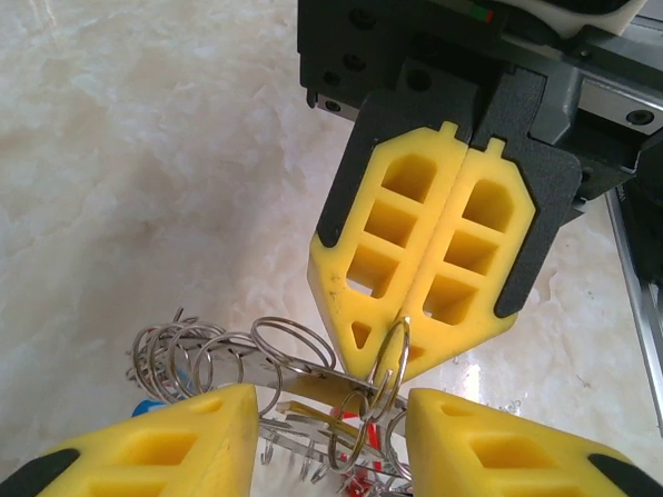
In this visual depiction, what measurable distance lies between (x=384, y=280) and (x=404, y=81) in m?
0.05

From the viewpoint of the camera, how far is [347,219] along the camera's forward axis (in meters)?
0.10

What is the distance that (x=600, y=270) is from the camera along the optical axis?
340 mm

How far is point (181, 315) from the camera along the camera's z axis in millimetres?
272

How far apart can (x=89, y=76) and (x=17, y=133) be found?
0.258 feet

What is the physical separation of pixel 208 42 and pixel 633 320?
0.43 meters

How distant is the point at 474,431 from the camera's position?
0.233 ft

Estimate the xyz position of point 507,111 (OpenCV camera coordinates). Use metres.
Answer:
(0.040, -0.031, 0.099)

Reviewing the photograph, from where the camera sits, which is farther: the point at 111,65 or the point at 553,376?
the point at 111,65

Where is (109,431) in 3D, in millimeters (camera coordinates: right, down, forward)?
(-36, 30, 70)

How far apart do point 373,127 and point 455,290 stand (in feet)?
0.14

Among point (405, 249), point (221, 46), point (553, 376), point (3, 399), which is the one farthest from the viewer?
point (221, 46)

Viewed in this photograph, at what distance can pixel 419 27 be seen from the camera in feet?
0.34

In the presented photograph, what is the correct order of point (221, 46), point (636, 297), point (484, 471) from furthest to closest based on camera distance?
point (221, 46), point (636, 297), point (484, 471)

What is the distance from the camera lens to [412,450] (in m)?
0.09

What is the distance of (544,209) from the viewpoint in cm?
10.0

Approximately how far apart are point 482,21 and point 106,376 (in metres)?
0.25

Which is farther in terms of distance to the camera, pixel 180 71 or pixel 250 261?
pixel 180 71

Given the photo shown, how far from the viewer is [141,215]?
30.4cm

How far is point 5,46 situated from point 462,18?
1.383 feet

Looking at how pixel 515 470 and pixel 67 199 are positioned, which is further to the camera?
pixel 67 199

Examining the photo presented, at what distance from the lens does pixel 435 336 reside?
0.333ft

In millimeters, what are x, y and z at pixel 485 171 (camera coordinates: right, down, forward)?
(35, -17, 99)
